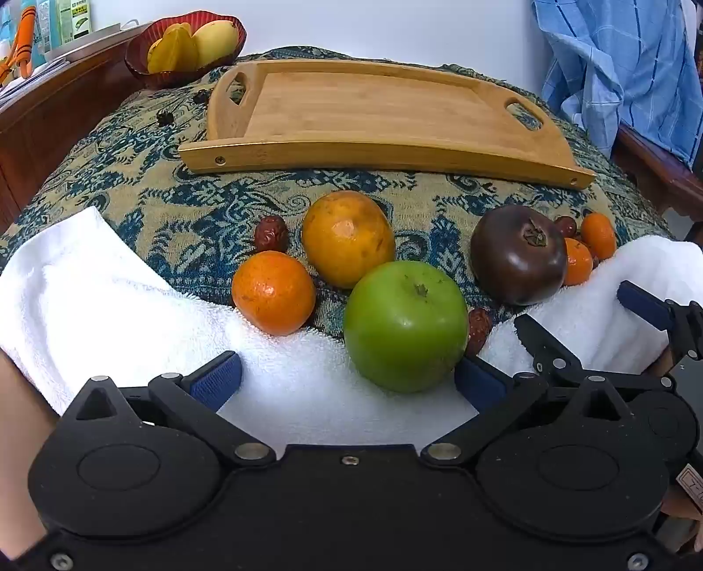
In camera coordinates, the empty bamboo tray at 374,114 has a depth of 301 mm.
The estimated depth of the dark purple fruit at 519,255 from the camera is 166 mm.
The Euclidean distance from the dark purple fruit at 519,255 to the green apple at 405,325 measures 89 mm.
Of the red bowl at 136,66 and the white towel at 110,290, the lower depth value goes to the white towel.
From the viewpoint of this photo, the green apple at 405,325 is 125 mm away.
Between the spot at 448,38 and the small mandarin at 273,292, the greater distance from the camera belongs to the spot at 448,38.
Measured in 3D, the distance from the small mandarin at 273,292 to the empty bamboo tray at 374,114 is 240 mm.
